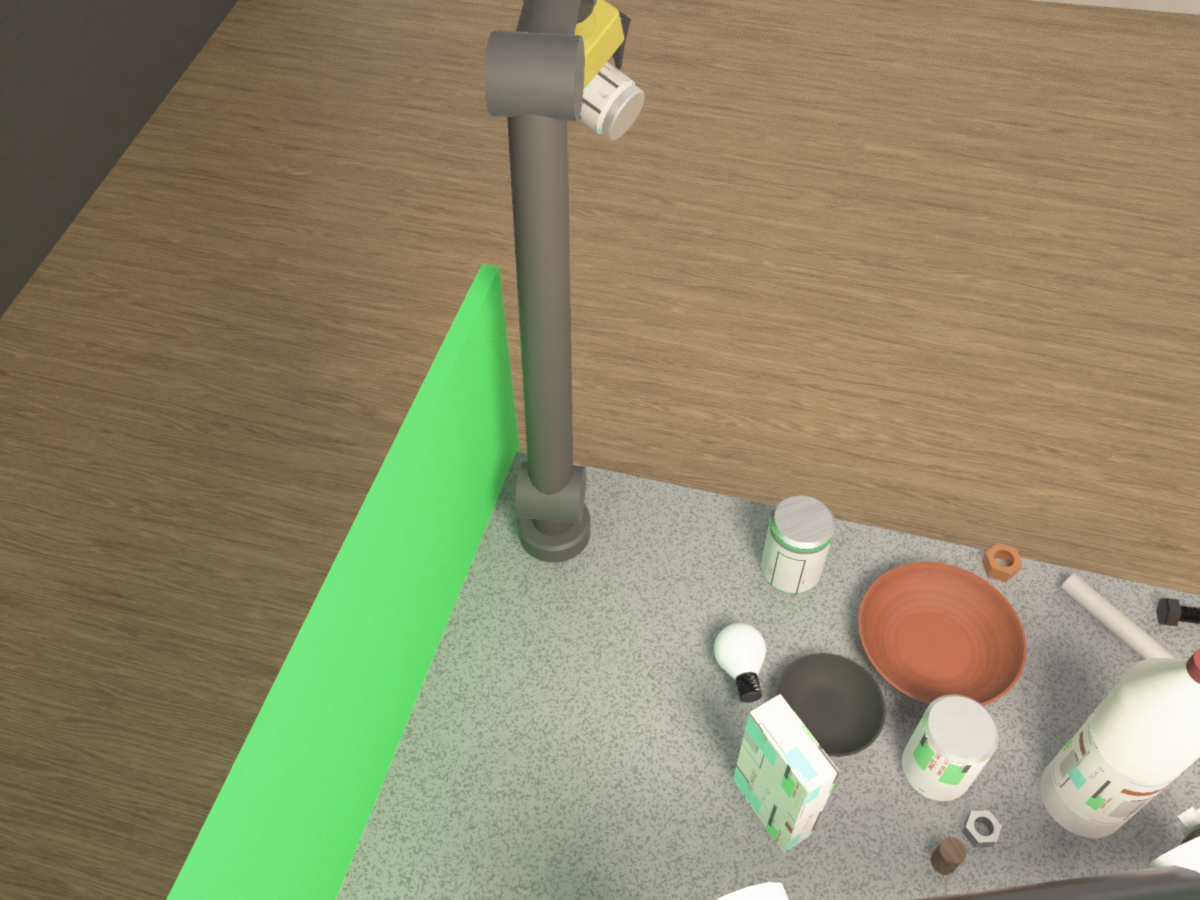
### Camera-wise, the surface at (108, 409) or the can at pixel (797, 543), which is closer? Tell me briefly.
The can at pixel (797, 543).

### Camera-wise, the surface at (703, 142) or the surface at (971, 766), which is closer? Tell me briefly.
The surface at (971, 766).

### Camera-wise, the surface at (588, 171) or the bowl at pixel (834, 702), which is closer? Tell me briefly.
The bowl at pixel (834, 702).

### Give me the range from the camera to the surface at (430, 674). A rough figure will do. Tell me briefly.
Depth: 1.22m.

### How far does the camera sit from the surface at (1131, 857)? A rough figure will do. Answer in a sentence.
It's roughly 1.09m from the lens.

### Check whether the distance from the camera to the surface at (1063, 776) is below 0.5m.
no

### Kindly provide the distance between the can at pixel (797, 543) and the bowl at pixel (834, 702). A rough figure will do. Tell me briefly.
~0.18m

